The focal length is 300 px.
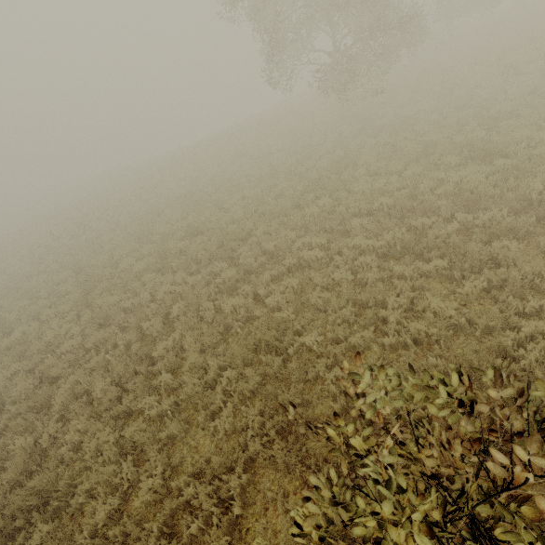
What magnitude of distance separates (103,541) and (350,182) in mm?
11779

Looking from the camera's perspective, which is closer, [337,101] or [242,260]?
[242,260]

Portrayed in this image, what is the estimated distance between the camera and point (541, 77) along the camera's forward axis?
12227 millimetres

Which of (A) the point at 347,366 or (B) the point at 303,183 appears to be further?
(B) the point at 303,183

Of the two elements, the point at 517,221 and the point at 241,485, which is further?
the point at 517,221

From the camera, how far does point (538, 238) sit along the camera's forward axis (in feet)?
20.2

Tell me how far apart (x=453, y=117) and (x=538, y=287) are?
32.5 feet

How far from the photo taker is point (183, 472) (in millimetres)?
4995

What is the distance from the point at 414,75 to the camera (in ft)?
71.2

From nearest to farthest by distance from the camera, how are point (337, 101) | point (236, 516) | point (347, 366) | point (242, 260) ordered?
point (347, 366)
point (236, 516)
point (242, 260)
point (337, 101)

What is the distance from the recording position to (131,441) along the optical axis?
5603 millimetres

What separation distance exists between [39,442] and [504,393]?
8.12m

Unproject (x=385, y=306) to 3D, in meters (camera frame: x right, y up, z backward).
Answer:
(2.38, -0.72, -6.28)

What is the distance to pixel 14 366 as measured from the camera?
354 inches

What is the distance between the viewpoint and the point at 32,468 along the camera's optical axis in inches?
225

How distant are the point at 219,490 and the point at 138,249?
1076 cm

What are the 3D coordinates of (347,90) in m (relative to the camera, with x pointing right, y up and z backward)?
(4.22, 10.24, -17.18)

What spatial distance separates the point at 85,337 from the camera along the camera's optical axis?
32.2ft

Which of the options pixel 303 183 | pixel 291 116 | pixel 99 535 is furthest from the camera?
pixel 291 116

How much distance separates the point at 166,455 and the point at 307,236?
6.33 metres

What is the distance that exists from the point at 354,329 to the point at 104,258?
1252 centimetres

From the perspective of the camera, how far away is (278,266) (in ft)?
29.1
